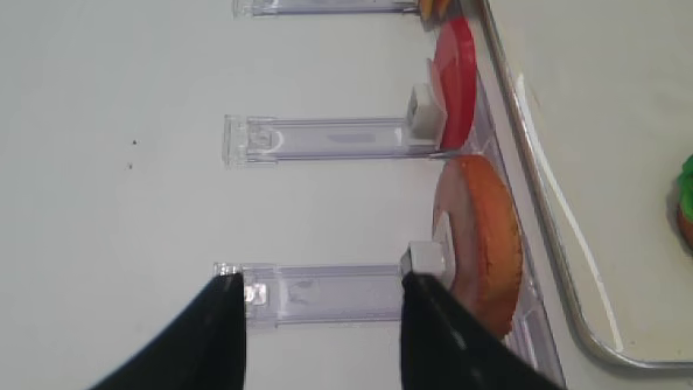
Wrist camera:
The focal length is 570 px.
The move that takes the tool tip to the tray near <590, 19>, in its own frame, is twenty-two centimetres to the right, one centimetre up and thirty-seven centimetres forward.
